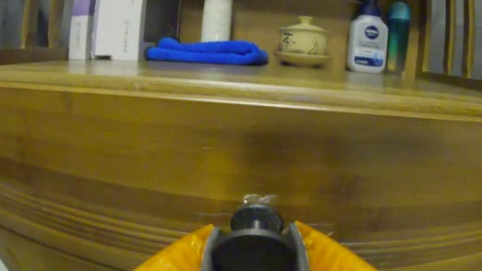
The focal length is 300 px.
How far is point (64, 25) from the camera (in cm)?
32.2
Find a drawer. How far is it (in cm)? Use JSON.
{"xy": [261, 171], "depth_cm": 14.8}
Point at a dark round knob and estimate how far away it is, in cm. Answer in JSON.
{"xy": [253, 250], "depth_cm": 11.0}
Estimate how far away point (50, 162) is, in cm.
15.0
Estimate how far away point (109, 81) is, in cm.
15.0
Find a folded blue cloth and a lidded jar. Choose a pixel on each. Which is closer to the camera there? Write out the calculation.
Folded blue cloth: pixel (210, 51), depth ~ 34.0 cm
Lidded jar: pixel (303, 41), depth ~ 39.9 cm
Depths: 34.0 < 39.9
Closer to the camera: folded blue cloth
